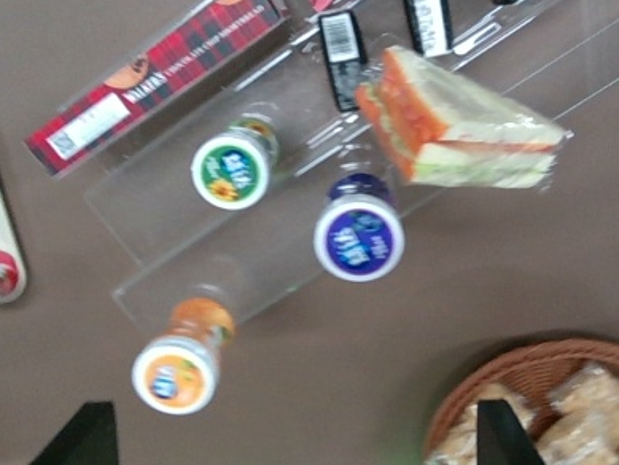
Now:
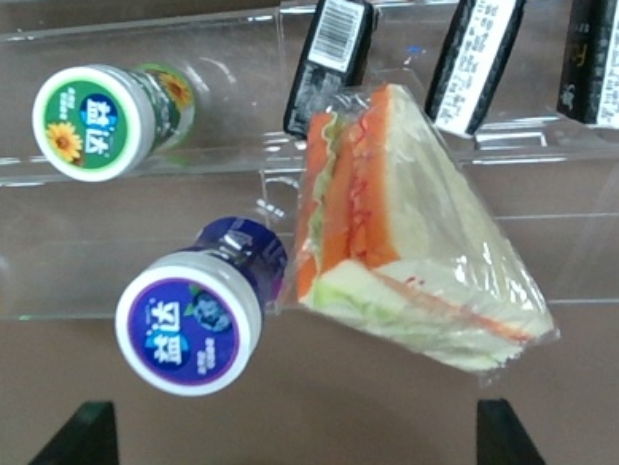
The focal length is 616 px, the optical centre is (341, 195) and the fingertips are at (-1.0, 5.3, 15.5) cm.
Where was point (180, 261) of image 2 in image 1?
[336, 204]
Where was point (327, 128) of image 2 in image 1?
[368, 93]
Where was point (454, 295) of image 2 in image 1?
[491, 136]
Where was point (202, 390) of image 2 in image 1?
[386, 270]
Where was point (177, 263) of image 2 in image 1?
[335, 206]
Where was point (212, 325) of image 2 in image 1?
[373, 228]
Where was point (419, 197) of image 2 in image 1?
[443, 96]
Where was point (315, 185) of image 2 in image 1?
[382, 125]
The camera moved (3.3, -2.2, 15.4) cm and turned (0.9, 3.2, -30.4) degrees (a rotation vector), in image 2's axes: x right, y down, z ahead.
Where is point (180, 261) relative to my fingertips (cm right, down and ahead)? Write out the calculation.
Same point in image 1: (336, 204)
Lens distortion: small
Without the rotation = (336, 204) rotated by (-0.9, -3.2, 30.4) degrees = (297, 201)
Parallax in x = 297 − 180 = 117 px
Pixels from centre = 297 − 341 = -44 px
Depth = (focal length × move right − pixels from centre × move ahead) / parallax = (616 × 3.3 − (-44) × 15.4) / 117 = (2032.8 − (-677.6)) / 117 = 2710.4 / 117 = 23.2 cm
Right of the camera = (x − centre x) × depth / focal length = (180 − 341) × 23.2 / 616 = -6.1 cm
Down from the camera = (y − centre y) × depth / focal length = (261 − 195) × 23.2 / 616 = 2.5 cm
Offset = (right, down, depth) − fingertips = (-6.1, 2.5, 23.2) − (-1.0, 5.3, 15.5) = (-5.1, -2.8, 7.7) cm
Would the fingertips close on that exact spot? no
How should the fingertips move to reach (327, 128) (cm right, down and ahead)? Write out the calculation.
Same point in image 1: (368, 93)
Lens distortion: small
Without the rotation = (368, 93) rotated by (-0.9, -3.2, 30.4) degrees = (380, 121)
Parallax in x = 380 − 327 = 53 px
Pixels from centre = 380 − 341 = 39 px
Depth = (focal length × move right − pixels from centre × move ahead) / parallax = (616 × 3.3 − 39 × 15.4) / 53 = (2032.8 − 600.6) / 53 = 1432.2 / 53 = 27.0 cm
Right of the camera = (x − centre x) × depth / focal length = (327 − 341) × 27.0 / 616 = -0.6 cm
Down from the camera = (y − centre y) × depth / focal length = (128 − 195) × 27.0 / 616 = -2.9 cm
Offset = (right, down, depth) − fingertips = (-0.6, -2.9, 27.0) − (-1.0, 5.3, 15.5) = (0.4, -8.2, 11.5) cm
Would the fingertips close on that exact spot? no
